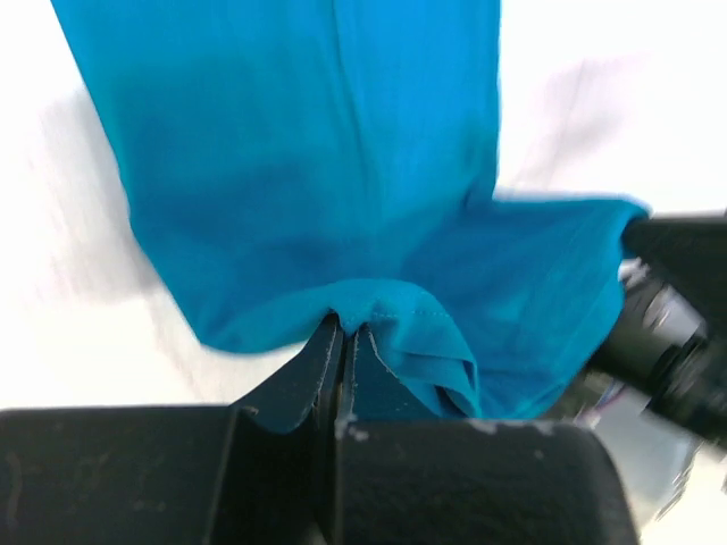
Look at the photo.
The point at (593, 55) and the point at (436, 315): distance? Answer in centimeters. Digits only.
24.0

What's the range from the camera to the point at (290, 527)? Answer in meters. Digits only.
0.057

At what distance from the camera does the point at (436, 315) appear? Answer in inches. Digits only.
6.0

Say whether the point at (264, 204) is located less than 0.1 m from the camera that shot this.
No.

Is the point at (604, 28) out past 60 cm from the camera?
No.

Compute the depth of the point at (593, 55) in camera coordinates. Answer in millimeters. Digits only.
284

